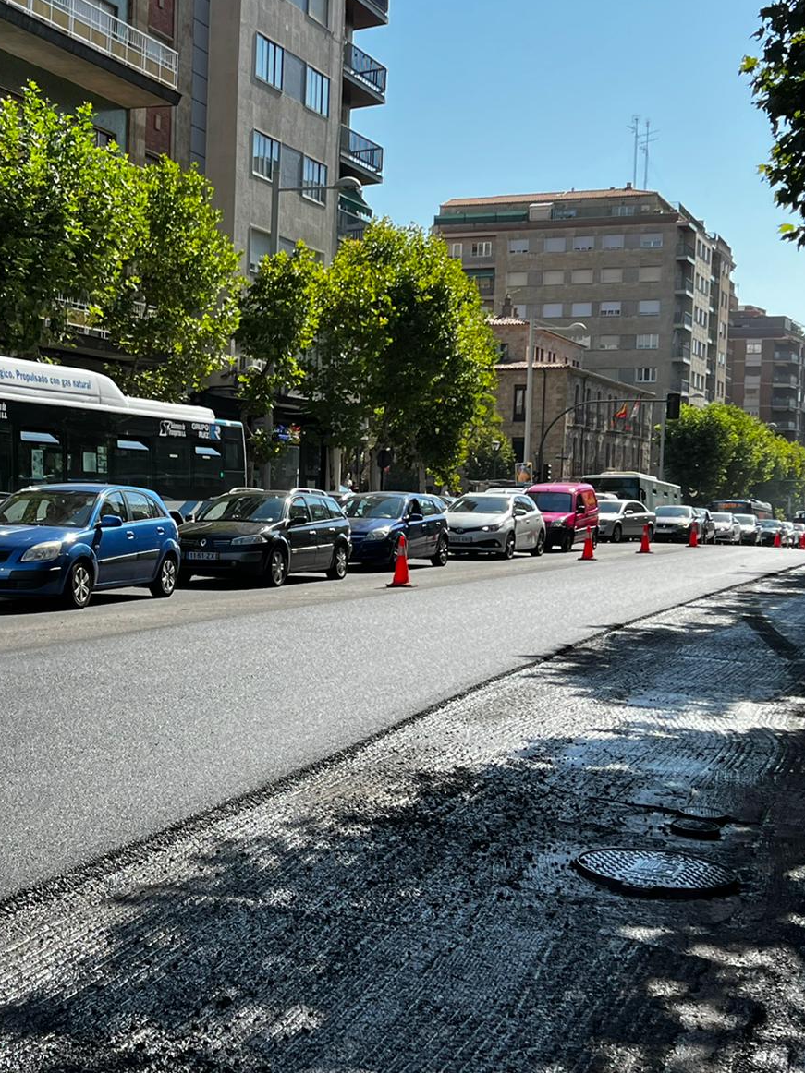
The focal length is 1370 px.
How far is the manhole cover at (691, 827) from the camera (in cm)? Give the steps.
Edge pixels: (668, 824), (720, 832)
Real span ≈ 23.3 cm
Span in the image = √((720 − 668)² + (832 − 824)²) = 53 px
Distance = focal length × real span / span in the image = 1370 × 23.3 / 53 = 602.3 cm
